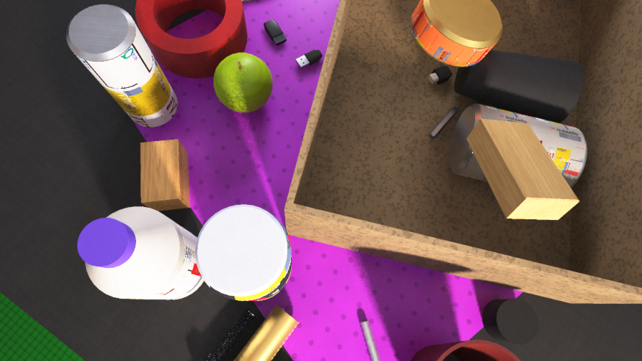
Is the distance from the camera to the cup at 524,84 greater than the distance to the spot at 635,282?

Yes.

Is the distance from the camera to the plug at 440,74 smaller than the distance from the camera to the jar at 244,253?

No.

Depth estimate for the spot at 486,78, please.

Approx. 16.5 in.

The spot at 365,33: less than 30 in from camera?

Yes.

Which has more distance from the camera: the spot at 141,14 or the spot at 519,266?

The spot at 141,14.

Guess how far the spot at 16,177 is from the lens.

Approx. 16.4 in.

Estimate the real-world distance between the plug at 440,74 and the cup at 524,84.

Approx. 3.6 in.

